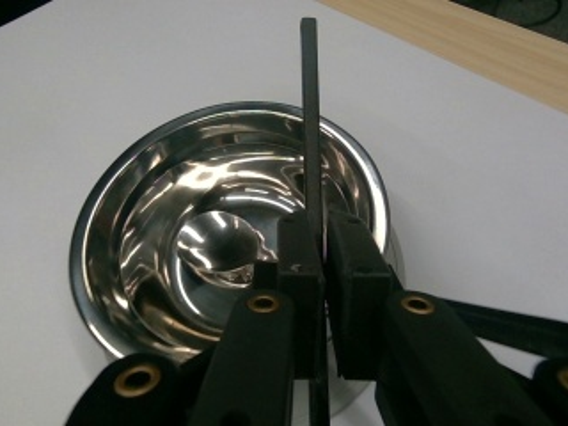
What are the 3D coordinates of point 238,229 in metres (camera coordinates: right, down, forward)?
(-0.024, 0.009, 0.207)

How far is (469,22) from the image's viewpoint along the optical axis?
1.094ft

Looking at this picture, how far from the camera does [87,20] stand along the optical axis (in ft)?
1.196

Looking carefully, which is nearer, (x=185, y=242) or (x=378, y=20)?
(x=185, y=242)

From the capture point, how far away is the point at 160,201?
0.202 meters

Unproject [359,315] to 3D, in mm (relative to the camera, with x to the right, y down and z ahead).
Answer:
(15, 20, 74)

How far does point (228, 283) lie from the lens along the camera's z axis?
0.627ft

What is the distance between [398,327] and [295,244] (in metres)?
0.030

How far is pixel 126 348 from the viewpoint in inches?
5.40

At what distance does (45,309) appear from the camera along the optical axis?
0.684 feet

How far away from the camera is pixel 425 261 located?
0.199 m

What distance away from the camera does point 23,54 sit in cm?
34.6

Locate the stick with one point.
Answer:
(309, 123)

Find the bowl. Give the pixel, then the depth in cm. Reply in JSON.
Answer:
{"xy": [162, 220], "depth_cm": 20.2}

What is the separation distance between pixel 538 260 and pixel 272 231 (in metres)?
0.135

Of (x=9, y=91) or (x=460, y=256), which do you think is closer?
(x=460, y=256)

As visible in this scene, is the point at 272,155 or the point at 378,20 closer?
the point at 272,155

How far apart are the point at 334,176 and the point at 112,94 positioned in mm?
210

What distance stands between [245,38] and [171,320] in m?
0.242
